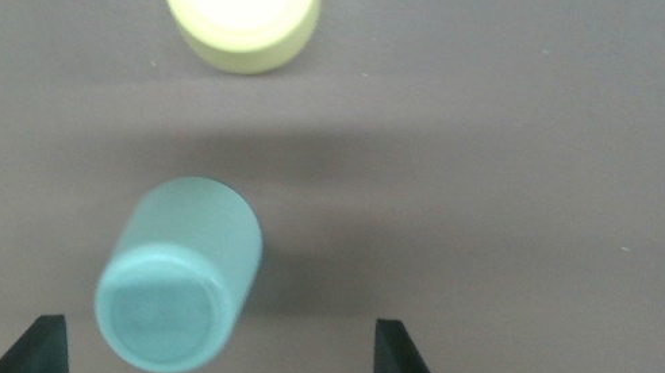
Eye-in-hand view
If the goal is to get the grey-green cup nearer the photo's vertical midline, should I tap its left or right side?
=> Left
Assuming grippers parked at each side edge of the image and the closer one picks things up, will the right gripper pick up the grey-green cup?
=> No
